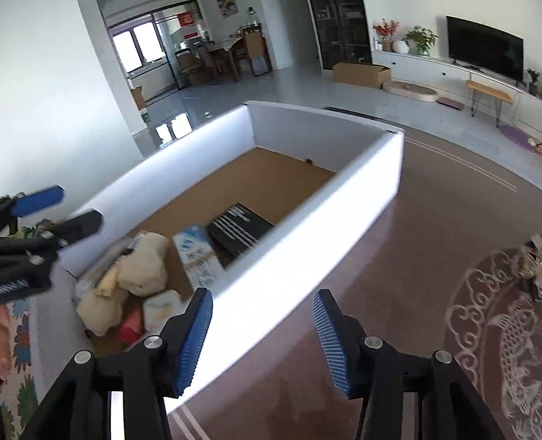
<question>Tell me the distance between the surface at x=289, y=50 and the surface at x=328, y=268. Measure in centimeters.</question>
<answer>474.8 cm</answer>
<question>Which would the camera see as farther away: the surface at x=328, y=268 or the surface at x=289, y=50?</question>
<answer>the surface at x=289, y=50</answer>
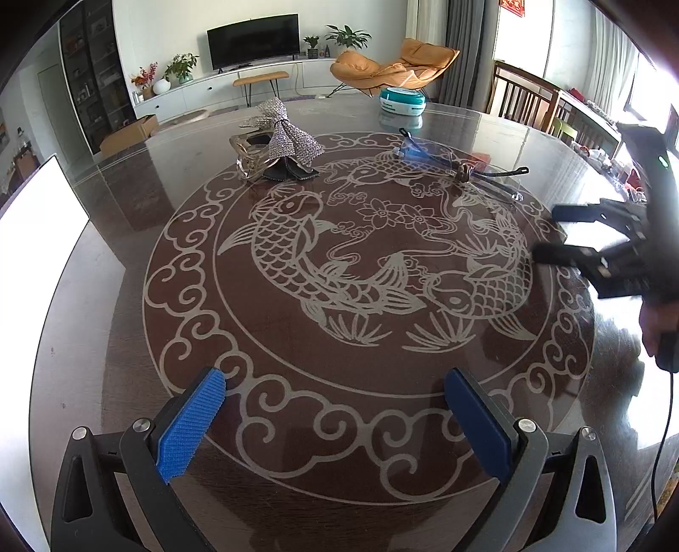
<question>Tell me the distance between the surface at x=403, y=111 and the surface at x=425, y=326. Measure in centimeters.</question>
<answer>36.0 cm</answer>
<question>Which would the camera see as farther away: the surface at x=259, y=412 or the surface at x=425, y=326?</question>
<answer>the surface at x=425, y=326</answer>
